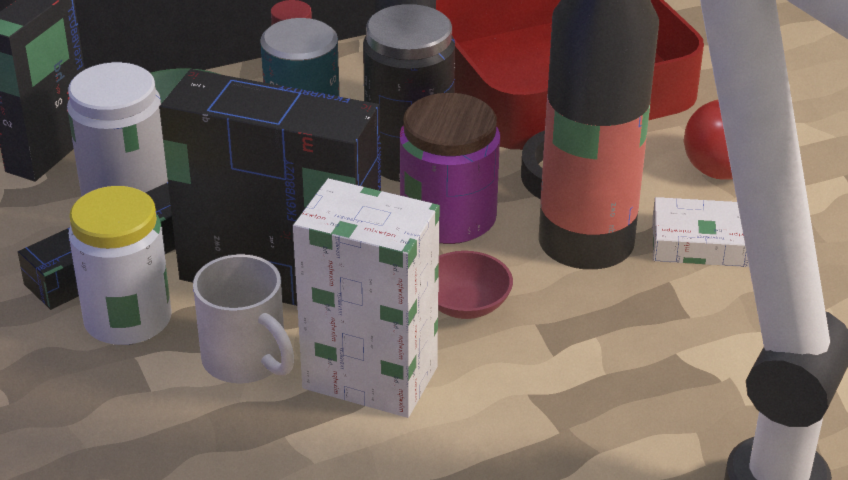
Say how far the box seen at (367, 295) is from the jar seen at (119, 265). Give it in m.
0.22 m
Say how far the surface at (154, 332) is from the surface at (236, 211). Give it in m.
0.12 m
Say how far the surface at (519, 375) is from the surface at (197, 410). Give it in m.
0.26 m
Say how far the surface at (188, 343) is from the surface at (298, 366). Give it in m.
0.10 m
I want to know how far the surface at (236, 211) is from the camera. Give it in m.
1.34 m
Can you tell how far the box seen at (367, 295) is from the camera in m?
1.22 m
